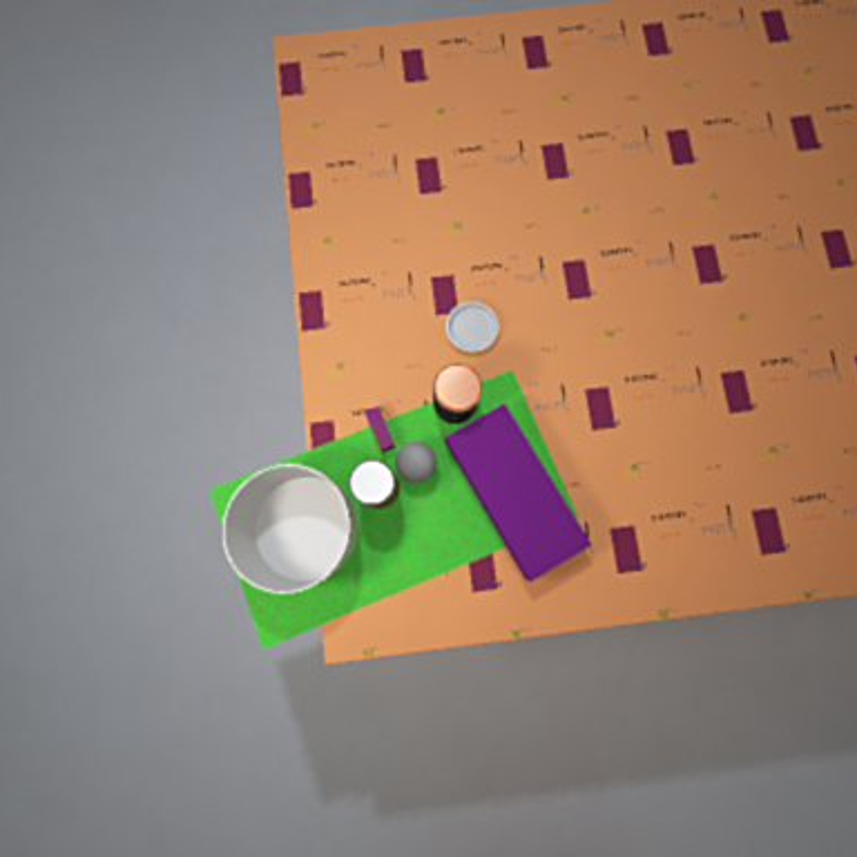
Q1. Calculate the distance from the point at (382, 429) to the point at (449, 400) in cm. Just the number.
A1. 13.7

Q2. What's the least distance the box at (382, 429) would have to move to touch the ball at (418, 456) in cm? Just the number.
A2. 1.2

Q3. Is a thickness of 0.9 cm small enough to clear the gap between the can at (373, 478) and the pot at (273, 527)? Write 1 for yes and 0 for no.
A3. 1

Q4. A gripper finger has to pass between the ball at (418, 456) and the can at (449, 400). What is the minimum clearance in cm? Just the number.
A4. 5.2

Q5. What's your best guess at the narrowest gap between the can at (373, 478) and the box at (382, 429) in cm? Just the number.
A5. 2.6

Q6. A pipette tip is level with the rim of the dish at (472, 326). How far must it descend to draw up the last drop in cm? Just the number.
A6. 1.2

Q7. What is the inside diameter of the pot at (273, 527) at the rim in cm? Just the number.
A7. 17.3

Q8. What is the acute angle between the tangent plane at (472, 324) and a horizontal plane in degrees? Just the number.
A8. 1

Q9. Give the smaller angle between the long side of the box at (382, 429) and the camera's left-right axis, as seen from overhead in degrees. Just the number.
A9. 66

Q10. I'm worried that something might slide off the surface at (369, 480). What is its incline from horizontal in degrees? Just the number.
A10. 0

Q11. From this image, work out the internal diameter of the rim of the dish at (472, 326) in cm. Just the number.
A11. 8.1

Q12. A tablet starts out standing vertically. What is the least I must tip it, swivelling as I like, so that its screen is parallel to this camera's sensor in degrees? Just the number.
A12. 80

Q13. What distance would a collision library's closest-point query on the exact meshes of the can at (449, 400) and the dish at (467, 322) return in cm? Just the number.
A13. 5.3

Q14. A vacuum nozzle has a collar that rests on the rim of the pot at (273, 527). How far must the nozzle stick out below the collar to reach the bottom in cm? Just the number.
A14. 12.4

